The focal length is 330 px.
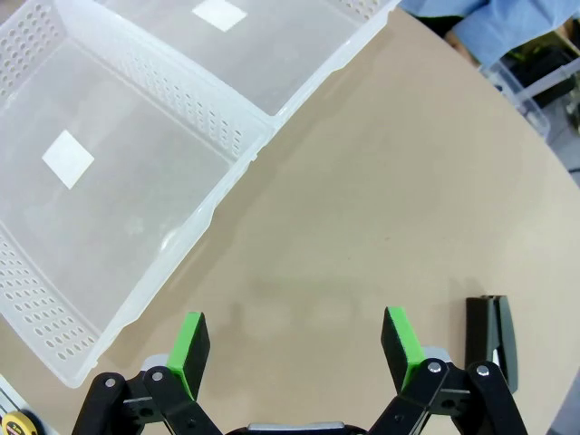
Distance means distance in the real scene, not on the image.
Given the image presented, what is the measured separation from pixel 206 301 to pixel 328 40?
0.274 meters

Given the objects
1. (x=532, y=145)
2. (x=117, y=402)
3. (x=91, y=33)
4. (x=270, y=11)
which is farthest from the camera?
(x=532, y=145)

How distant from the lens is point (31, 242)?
0.754 feet

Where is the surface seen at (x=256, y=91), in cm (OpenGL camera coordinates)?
(-3.0, 11.8, -27.9)

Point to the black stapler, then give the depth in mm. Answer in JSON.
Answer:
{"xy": [491, 340], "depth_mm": 252}

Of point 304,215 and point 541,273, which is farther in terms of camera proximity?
point 541,273

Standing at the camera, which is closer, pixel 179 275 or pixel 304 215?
pixel 179 275

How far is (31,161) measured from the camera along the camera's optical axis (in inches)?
9.38

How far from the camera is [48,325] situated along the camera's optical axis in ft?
0.607

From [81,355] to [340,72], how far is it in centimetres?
33.0

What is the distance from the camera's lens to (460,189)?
0.299 meters

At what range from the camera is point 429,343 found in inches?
10.70

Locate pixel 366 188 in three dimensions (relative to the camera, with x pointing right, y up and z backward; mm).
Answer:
(67, 30, -284)

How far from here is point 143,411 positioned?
8.6 centimetres

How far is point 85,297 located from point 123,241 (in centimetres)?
5.9

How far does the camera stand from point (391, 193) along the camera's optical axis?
287 mm

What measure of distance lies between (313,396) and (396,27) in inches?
15.37

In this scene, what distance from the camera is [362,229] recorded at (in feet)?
0.911

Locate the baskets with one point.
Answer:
(227, 173)
